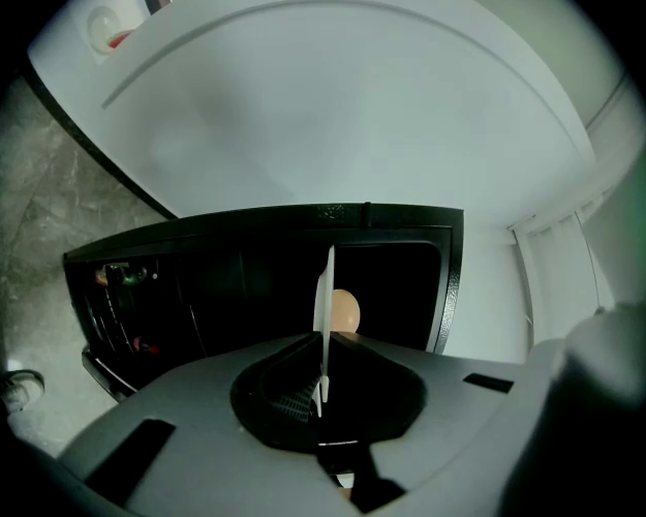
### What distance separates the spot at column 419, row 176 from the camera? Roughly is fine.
0.49 m.

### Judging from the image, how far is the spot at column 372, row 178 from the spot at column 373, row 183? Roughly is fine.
0.02 m.

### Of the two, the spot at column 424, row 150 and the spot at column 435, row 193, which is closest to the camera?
The spot at column 424, row 150.

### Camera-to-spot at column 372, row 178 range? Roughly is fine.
0.50 m.

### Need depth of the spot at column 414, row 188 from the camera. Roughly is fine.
0.52 m.

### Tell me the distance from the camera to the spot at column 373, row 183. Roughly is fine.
0.51 m.

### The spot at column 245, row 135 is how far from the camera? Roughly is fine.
0.38 m.

